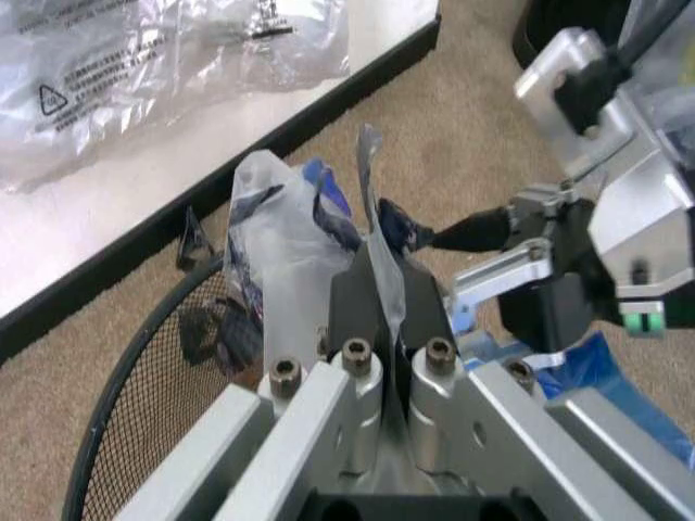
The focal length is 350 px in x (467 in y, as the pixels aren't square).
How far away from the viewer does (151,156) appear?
43.7 cm

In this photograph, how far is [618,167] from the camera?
142mm

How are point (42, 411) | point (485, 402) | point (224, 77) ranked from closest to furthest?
point (485, 402)
point (224, 77)
point (42, 411)

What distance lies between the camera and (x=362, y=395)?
0.282 feet

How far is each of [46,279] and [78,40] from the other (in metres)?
0.267

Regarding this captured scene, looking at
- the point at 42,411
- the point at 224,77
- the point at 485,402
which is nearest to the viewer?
the point at 485,402

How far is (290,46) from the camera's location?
333mm

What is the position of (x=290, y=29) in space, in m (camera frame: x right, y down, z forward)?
(-0.052, -0.164, 0.325)

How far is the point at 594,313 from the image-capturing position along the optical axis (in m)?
0.157

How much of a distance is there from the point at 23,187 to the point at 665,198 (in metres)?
0.430

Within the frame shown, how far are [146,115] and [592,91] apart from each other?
338 millimetres

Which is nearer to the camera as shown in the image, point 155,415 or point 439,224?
point 155,415

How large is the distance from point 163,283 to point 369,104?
421 millimetres

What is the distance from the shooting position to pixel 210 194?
0.527 metres

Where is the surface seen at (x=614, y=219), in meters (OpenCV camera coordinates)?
(0.109, -0.014, 0.142)

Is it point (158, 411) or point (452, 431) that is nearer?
point (452, 431)

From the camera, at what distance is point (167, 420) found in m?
0.433

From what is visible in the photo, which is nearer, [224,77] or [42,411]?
[224,77]

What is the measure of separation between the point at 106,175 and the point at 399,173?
421 mm

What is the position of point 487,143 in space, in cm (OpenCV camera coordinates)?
(25.6, -16.5, 63.8)

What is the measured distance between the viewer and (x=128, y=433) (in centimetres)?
42.5

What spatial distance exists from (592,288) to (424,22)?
62.8 cm

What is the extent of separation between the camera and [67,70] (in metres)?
0.276
